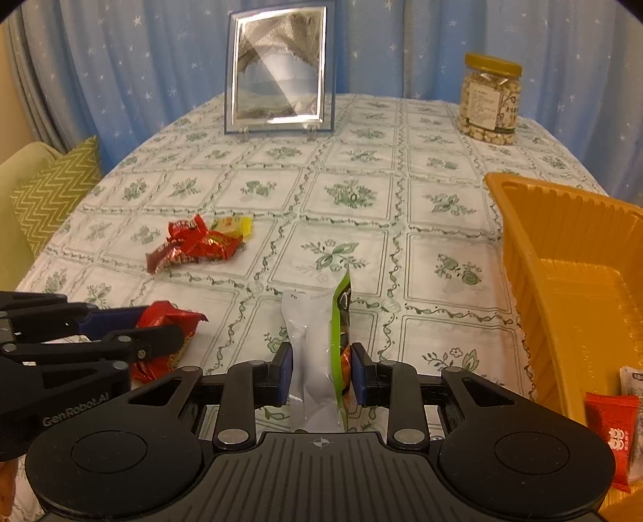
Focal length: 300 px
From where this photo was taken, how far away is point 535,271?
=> 5.1 in
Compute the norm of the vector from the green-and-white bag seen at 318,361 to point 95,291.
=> 9.4 in
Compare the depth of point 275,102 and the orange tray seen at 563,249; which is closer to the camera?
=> The orange tray seen at 563,249
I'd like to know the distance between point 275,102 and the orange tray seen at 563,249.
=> 16.1 in
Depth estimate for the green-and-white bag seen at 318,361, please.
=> 5.2 in
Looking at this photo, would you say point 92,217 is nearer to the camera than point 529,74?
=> Yes
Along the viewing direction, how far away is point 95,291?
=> 9.1 in
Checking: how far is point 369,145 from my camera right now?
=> 14.5 in
